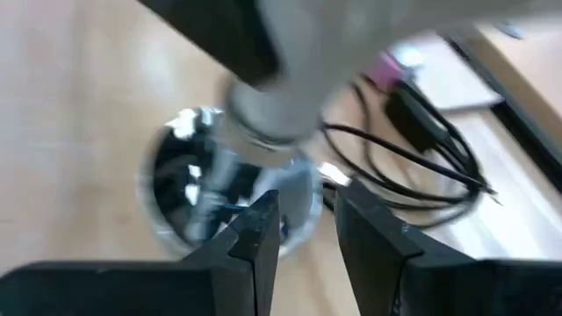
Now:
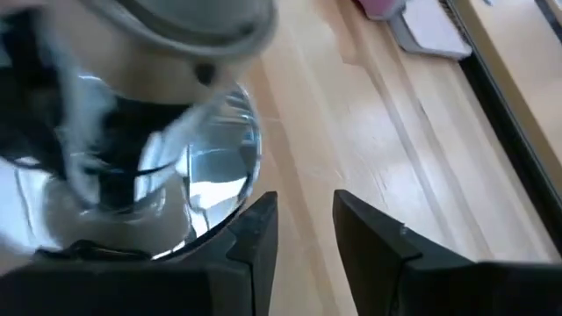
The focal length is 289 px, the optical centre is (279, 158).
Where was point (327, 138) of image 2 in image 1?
hidden
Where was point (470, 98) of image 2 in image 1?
[507, 146]
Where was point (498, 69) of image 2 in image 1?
[539, 109]
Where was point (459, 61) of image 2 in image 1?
[491, 109]
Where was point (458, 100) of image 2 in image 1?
[493, 151]
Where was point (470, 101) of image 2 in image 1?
[508, 149]
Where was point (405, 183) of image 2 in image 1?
hidden
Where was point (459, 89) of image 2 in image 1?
[493, 138]
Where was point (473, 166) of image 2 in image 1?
[519, 222]
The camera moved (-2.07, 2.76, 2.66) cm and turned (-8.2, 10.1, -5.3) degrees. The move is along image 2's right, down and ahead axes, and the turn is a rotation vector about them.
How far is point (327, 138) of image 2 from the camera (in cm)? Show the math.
In image 1: hidden, so can't triangulate
Depth by eye ~ 17.4 cm
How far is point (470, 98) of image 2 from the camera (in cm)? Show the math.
In image 1: (507, 146)
Lens distortion: small
With the camera's turn undone = (507, 146) rotated by (8.2, -10.1, 5.3) degrees = (438, 125)
Parallax in x = 438 - 470 = -32 px
Pixels from centre = 438 - 279 = 159 px
Depth = (focal length * move right - pixels from centre * move ahead) / parallax = (289 * (-2.07) - 159 * 2.66) / (-32) = (-598.23 - 422.94) / (-32) = -1021.17 / (-32) = 31.9 cm
